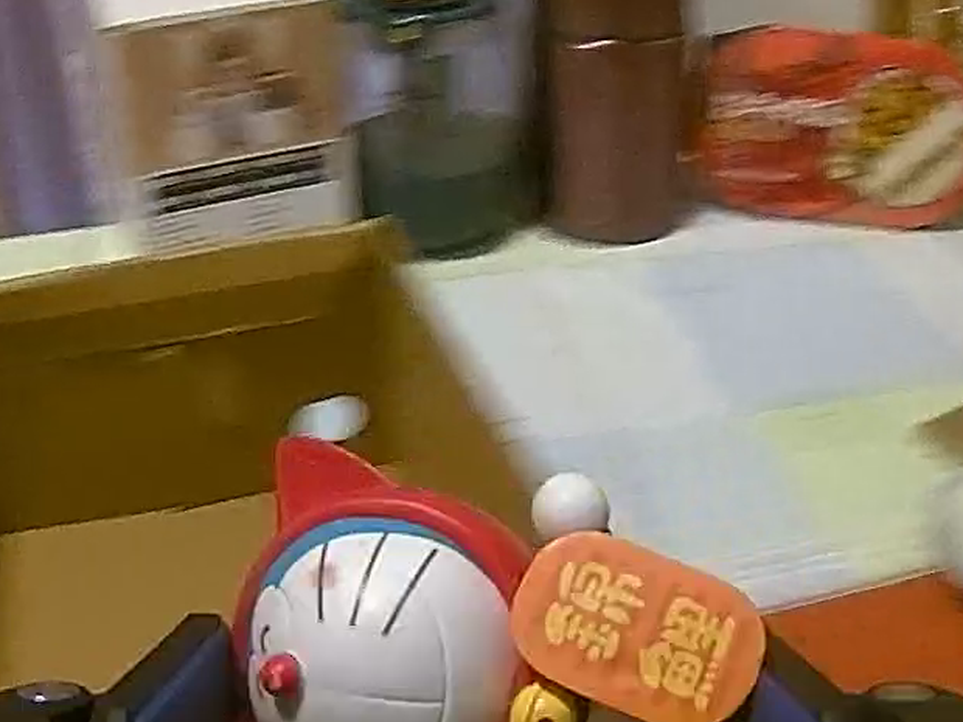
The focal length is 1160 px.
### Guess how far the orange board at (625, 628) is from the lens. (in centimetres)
12.9 centimetres.

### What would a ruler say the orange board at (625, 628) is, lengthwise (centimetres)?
I'd say 3.0 centimetres.

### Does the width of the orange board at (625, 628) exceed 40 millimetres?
no

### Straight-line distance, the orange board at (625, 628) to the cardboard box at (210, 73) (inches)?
Somewhere around 21.5 inches.

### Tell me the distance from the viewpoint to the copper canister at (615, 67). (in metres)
Somewhere near 0.695 metres.

